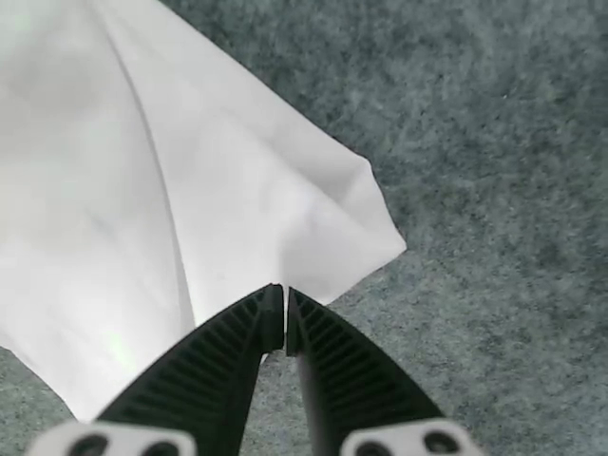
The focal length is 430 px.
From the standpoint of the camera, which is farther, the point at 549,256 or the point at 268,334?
the point at 549,256

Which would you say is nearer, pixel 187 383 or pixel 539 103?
pixel 187 383

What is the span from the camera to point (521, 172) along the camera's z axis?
0.144m

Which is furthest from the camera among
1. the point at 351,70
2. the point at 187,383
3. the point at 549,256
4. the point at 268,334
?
the point at 549,256

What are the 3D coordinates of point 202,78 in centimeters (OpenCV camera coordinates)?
(-3.4, -4.6, 13.2)

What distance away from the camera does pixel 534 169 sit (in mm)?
143

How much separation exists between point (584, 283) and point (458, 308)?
0.156ft

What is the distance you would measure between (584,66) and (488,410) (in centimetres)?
15.1

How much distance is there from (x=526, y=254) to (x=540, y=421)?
96mm

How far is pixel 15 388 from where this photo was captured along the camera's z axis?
0.679ft

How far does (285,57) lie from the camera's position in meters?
0.129

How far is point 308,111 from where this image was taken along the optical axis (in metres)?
0.137

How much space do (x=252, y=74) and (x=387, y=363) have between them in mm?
93

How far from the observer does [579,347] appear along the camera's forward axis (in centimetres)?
17.9

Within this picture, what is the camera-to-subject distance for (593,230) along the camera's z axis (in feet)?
0.503

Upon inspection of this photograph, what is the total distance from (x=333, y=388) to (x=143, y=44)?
0.111m

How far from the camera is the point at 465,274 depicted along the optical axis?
16.4 centimetres

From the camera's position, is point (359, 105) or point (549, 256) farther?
point (549, 256)

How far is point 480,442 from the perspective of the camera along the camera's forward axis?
212mm

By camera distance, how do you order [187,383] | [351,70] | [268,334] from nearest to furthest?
[187,383]
[268,334]
[351,70]

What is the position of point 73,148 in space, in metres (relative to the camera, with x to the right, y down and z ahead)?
(-0.070, -0.023, 0.125)

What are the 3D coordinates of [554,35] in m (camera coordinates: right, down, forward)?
(0.069, -0.056, 0.124)
